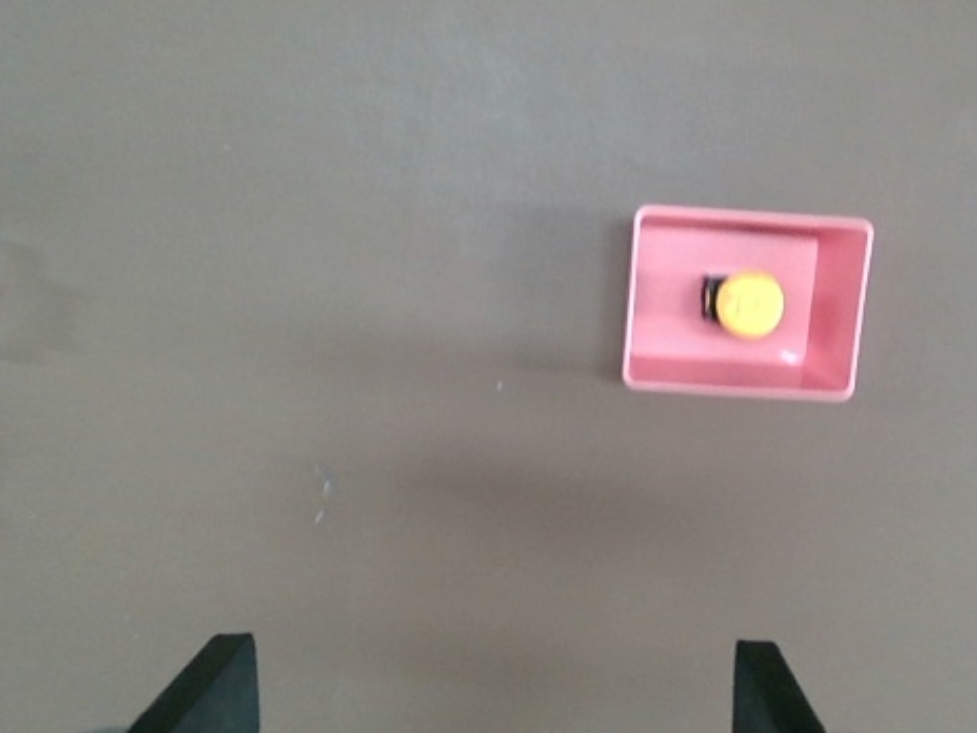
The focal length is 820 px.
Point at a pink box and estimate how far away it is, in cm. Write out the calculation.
Position in the image: (681, 352)
Edge pixels: (630, 296), (861, 311)
Apparent size = sqrt((861 - 630)**2 + (311 - 296)**2) = 231 px
Physical size ~ 14.9 cm
Distance from the camera = focal length * physical size / apparent size = 820 * 14.9 / 231 = 52.9 cm
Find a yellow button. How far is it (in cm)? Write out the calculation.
Position in the image: (750, 300)
Edge pixels: (714, 305), (784, 305)
Apparent size = 784 - 714 = 70 px
Physical size ~ 4.1 cm
Distance from the camera = focal length * physical size / apparent size = 820 * 4.1 / 70 = 48.0 cm
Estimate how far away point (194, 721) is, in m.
0.123
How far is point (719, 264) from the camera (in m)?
0.556
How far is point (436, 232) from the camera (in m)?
0.548
